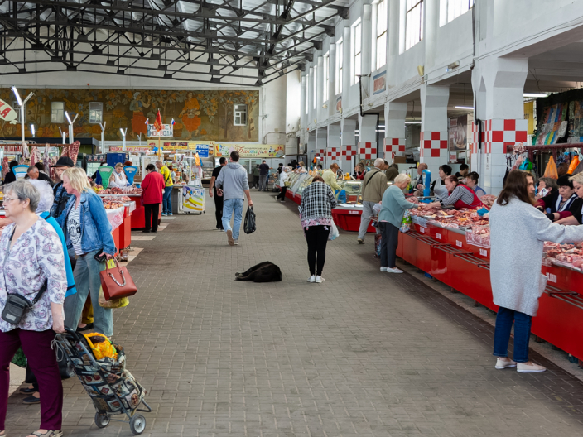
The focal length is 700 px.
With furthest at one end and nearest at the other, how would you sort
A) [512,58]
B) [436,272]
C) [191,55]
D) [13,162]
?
1. [191,55]
2. [13,162]
3. [512,58]
4. [436,272]

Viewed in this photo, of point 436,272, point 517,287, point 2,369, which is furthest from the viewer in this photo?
point 436,272

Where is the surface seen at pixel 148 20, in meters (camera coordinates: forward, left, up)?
(32.48, 6.79, 9.44)

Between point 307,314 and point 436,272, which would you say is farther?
point 436,272

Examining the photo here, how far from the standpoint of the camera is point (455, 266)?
9.08 meters

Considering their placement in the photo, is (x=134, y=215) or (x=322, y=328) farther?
(x=134, y=215)

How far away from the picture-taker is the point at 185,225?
17.9 metres

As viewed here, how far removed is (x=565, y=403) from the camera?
500 centimetres

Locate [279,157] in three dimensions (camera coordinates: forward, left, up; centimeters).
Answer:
(4289, 76, 374)

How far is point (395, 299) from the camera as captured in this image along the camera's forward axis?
871cm

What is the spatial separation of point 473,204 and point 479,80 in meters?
2.49

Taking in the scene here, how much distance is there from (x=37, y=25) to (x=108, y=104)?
48.4 feet

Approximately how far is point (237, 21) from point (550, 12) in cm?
1779

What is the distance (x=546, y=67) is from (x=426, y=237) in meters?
6.21

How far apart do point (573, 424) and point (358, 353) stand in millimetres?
1963

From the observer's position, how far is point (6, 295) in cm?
374

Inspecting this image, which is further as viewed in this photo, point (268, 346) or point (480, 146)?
point (480, 146)

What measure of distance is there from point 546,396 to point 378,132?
1977 cm

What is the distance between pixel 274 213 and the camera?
2247cm

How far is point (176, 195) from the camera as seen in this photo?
22.0m

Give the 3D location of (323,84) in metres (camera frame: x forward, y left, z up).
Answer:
(31.58, -1.42, 6.04)

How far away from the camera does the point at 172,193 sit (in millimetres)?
21858

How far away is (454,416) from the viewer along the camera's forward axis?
466cm
